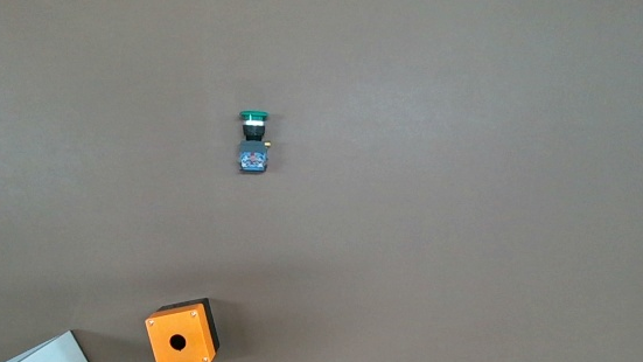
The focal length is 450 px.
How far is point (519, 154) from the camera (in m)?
0.612
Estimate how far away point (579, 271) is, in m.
0.635
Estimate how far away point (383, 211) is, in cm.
62.8
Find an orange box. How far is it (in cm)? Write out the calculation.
Pixel: (181, 329)
Edge pixels: (150, 344), (215, 328)
Size in pixels = √((215 − 150)² + (344 − 328)²) = 67 px
Physical size ≈ 8.7 cm
Depth = focal length × physical size / size in pixels = 450 × 8.7 / 67 = 58.4 cm
